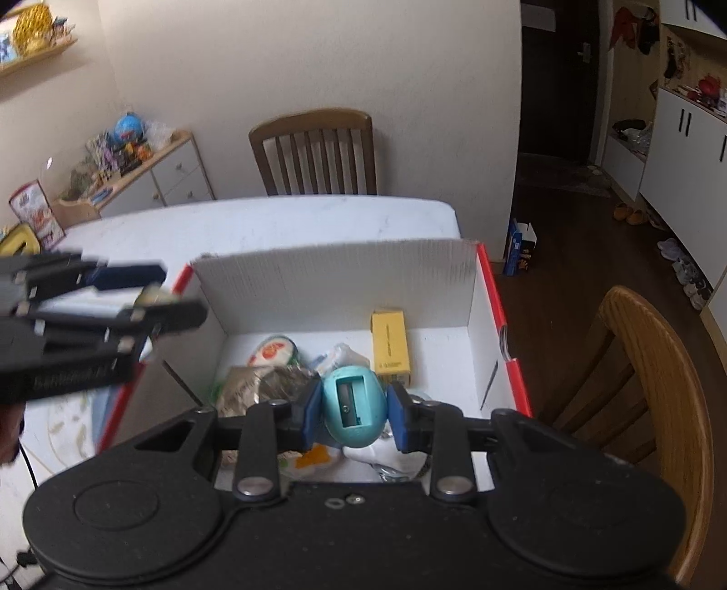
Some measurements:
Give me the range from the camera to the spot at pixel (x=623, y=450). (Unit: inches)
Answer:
31.3 inches
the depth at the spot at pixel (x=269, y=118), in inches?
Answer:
44.1 inches
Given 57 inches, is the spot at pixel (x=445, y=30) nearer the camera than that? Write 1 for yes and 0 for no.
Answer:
1
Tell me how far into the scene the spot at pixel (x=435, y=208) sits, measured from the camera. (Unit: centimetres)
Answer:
52.3 centimetres
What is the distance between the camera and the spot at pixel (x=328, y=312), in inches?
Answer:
13.7 inches
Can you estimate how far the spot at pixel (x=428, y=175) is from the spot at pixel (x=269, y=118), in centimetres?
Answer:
65.4 centimetres
